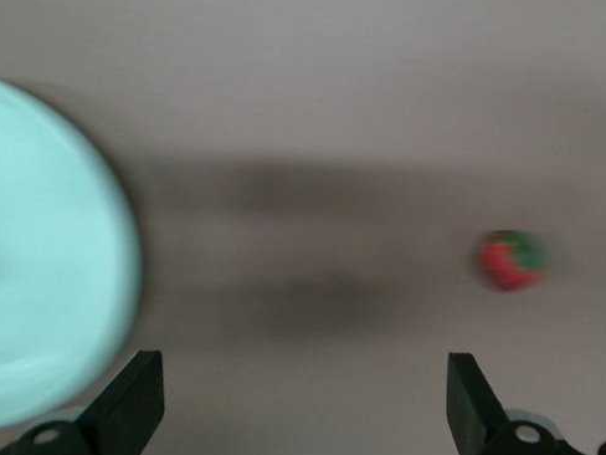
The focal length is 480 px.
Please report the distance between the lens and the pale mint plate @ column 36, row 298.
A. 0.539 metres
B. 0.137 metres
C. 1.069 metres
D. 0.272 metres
D
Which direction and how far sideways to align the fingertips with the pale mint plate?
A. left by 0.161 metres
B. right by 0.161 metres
A
